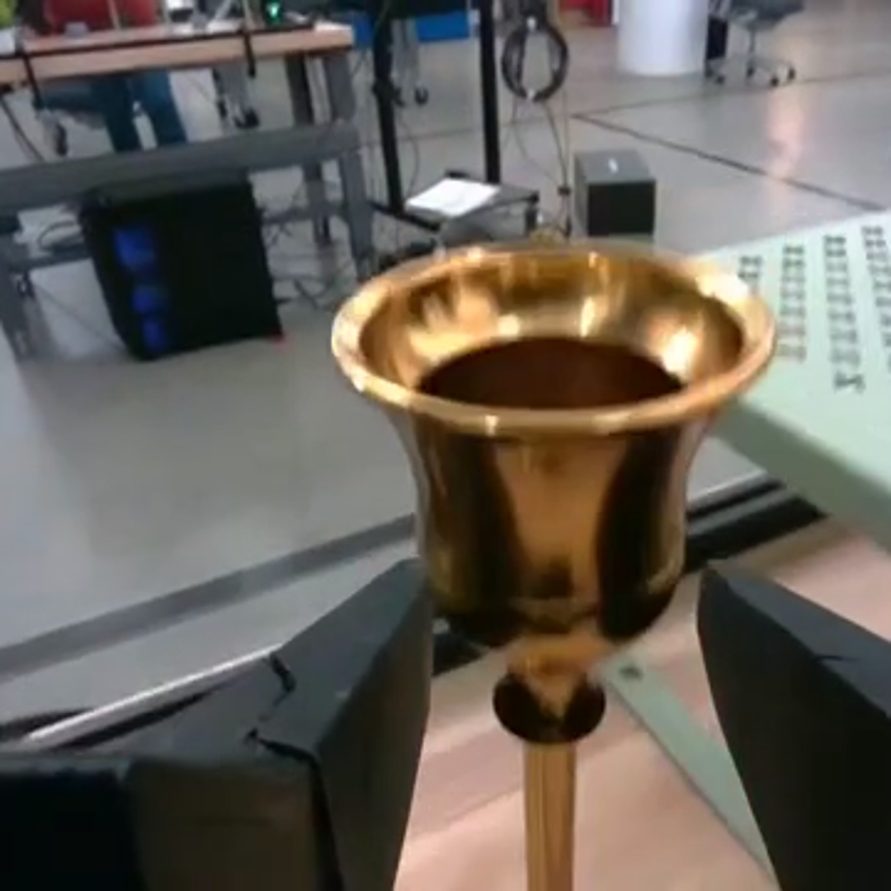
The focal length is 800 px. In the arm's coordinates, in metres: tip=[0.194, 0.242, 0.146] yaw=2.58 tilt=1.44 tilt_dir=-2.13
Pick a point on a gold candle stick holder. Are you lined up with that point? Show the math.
Gold candle stick holder: at (548, 357)
Going straight down, the gripper lands at: (569, 630)
Gap right in the picture ≈ -0.002 m
Gap up in the picture ≈ 0.013 m
Picture right, in the arm's axes = (cos(yaw), sin(yaw)) = (cos(2.58), sin(2.58)) = (-0.846, 0.533)
Picture up, in the arm's axes = (-sin(yaw), cos(yaw)) = (-0.533, -0.846)
Move = gap right × picture right + gap up × picture up = -0.002 × (-0.846, 0.533) + 0.013 × (-0.533, -0.846) = (-0.005, -0.012) m
Target = tip + move = (0.194, 0.242) + (-0.005, -0.012) = (0.189, 0.230) m
Distance to move = √((-0.005)² + (-0.012)²) = 0.013 m
Lined up (within 0.02 m)? 0.013 < 0.02, so yes
